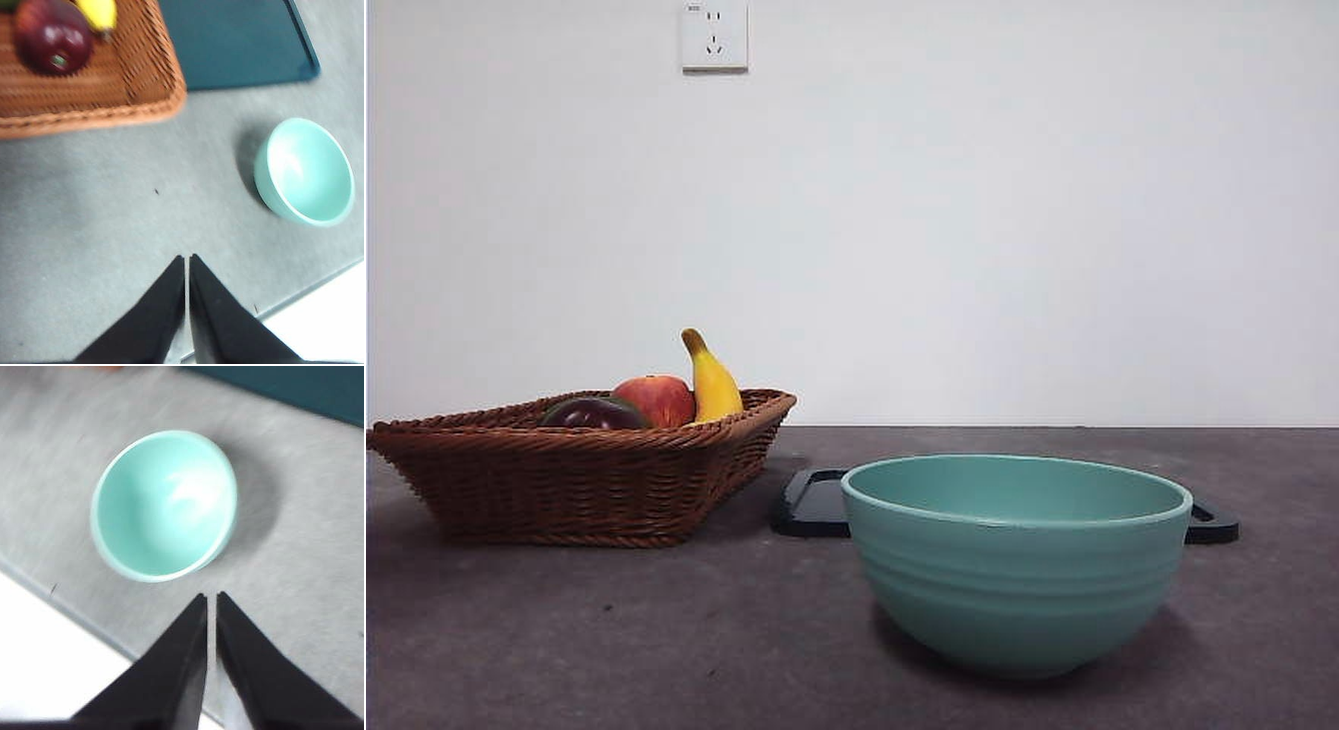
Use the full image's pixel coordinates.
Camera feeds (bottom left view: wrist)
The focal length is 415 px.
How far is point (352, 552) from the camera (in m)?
0.315
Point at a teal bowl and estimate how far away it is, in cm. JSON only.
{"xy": [163, 505], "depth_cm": 37.9}
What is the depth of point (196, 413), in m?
0.398
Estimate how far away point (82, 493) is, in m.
0.416
